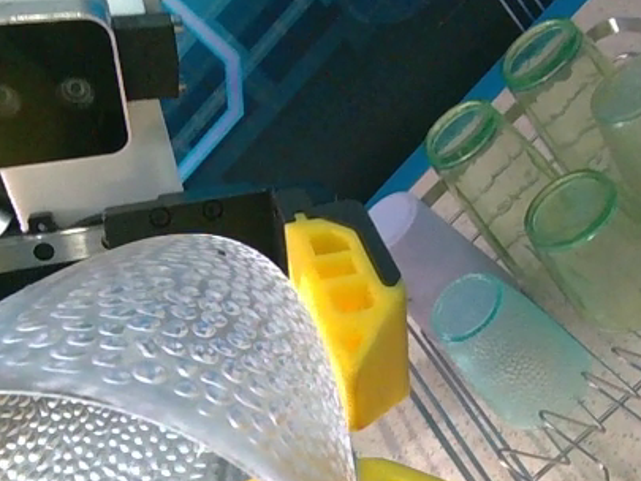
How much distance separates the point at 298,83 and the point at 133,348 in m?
0.722

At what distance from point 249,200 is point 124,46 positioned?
57 millimetres

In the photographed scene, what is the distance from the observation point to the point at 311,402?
0.082 m

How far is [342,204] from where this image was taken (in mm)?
190

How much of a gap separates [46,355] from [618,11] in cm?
76.1

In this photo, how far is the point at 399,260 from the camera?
443 millimetres

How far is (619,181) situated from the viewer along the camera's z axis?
0.423m

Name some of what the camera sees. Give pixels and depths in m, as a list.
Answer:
- teal cup [513, 340]: 0.374 m

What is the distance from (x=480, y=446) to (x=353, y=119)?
0.465m

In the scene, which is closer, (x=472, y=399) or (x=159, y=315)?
(x=159, y=315)

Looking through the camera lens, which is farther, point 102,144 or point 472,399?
point 472,399

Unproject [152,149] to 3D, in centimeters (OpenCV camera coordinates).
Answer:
(-5.2, -2.8, 19.6)

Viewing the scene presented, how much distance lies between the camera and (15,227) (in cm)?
23.1

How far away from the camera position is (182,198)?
0.196 m

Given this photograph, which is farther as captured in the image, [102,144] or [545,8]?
[545,8]

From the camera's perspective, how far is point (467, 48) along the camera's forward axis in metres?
0.809

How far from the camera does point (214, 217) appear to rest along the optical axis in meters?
0.195

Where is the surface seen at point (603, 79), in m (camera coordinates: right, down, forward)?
(0.186, -0.106, 0.403)
